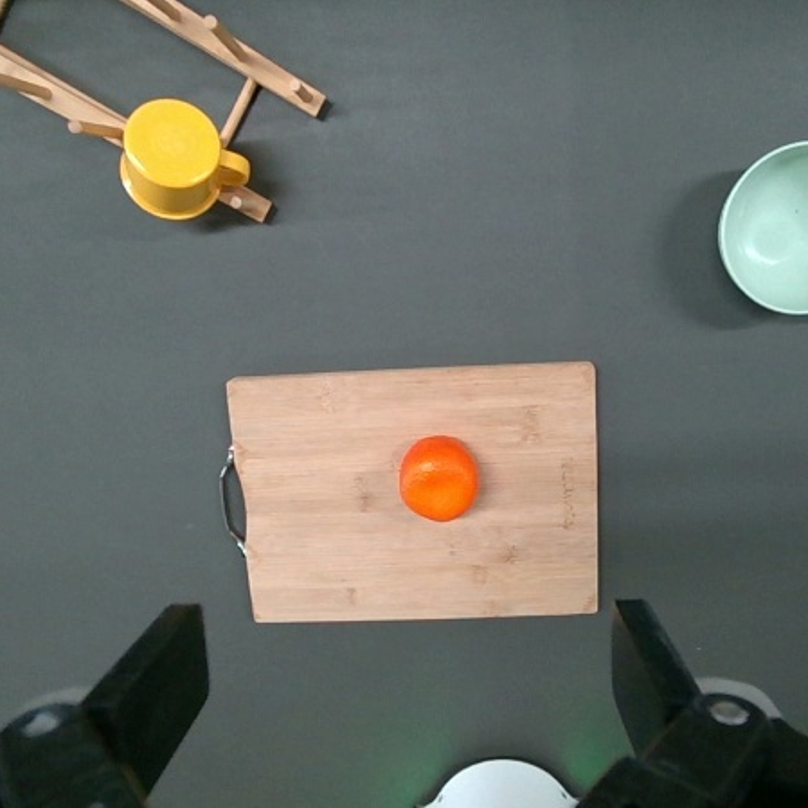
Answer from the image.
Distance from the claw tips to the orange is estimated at 40.9 centimeters.
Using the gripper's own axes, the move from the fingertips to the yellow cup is 19.2 centimeters to the left, 19.3 centimeters up and 35.4 centimeters forward.
